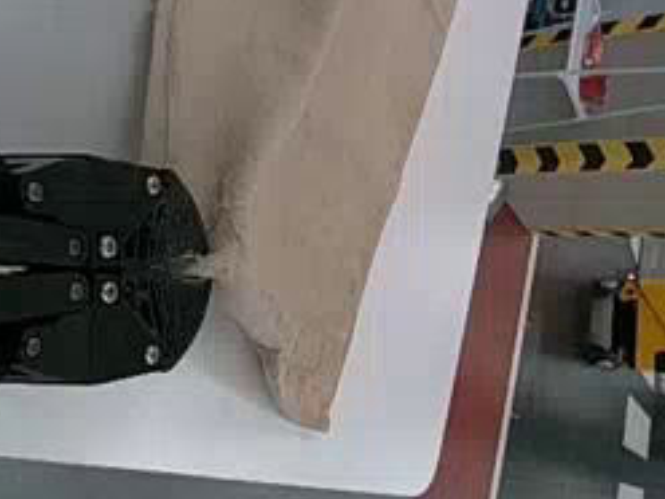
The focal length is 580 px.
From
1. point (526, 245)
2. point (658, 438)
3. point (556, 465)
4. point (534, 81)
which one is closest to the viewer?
point (534, 81)

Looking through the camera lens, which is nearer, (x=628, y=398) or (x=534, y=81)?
(x=534, y=81)

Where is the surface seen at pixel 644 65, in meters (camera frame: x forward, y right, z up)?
(2.316, 1.312, 0.776)

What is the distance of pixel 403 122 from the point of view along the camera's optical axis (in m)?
0.526

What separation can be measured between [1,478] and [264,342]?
3.035ft

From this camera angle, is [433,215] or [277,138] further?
[433,215]

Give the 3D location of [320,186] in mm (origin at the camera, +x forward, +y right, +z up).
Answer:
(446, -8, 47)

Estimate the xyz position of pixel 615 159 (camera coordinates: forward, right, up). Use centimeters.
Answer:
(226.2, 115.5, 36.9)

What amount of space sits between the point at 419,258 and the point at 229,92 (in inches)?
10.65

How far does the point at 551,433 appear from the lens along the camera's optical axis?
3.763m

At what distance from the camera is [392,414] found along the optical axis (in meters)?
0.541

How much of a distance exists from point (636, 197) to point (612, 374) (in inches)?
137.79

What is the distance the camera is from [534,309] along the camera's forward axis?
3.418 m

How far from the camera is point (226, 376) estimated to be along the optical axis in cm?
38.6

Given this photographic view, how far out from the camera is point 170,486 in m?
1.331

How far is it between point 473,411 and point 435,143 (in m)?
2.360

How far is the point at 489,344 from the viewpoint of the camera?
2.851m

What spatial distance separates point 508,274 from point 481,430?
2.700ft

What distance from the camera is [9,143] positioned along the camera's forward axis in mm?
298

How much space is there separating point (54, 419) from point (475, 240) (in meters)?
0.489

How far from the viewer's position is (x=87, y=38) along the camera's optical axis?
0.326 metres

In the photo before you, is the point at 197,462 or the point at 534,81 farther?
the point at 534,81

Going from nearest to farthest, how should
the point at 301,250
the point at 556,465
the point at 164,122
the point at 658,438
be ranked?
the point at 164,122 → the point at 301,250 → the point at 556,465 → the point at 658,438
